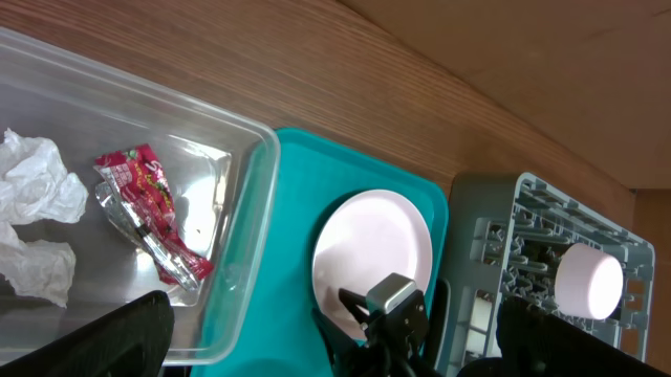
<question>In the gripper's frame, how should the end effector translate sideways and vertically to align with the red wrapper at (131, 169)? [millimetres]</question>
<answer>Left 173 mm / down 38 mm.</answer>
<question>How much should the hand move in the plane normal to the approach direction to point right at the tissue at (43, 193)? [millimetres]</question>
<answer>Left 228 mm / down 46 mm.</answer>
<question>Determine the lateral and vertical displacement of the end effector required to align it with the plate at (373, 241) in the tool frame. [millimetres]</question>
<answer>Right 50 mm / down 191 mm.</answer>
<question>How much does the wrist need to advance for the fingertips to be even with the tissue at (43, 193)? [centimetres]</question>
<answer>16.3 cm.</answer>
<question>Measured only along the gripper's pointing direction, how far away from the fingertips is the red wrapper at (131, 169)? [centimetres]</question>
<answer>19.3 cm.</answer>
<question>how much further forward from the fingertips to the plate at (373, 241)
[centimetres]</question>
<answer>30.8 cm.</answer>
